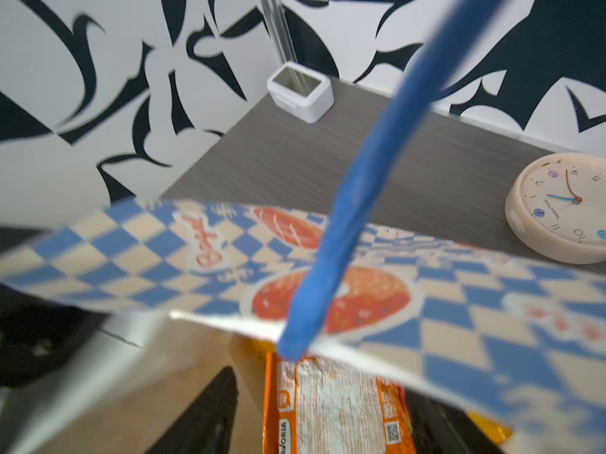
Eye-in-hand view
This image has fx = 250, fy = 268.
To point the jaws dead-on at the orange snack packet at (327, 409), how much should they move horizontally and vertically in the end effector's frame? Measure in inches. Shift 0.3 inches right and 4.0 inches down.
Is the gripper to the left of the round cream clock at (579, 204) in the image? Yes.
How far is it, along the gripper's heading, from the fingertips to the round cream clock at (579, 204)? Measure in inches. Something like 8.1 inches.
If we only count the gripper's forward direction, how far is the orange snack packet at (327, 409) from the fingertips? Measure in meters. Something like 0.046 meters.
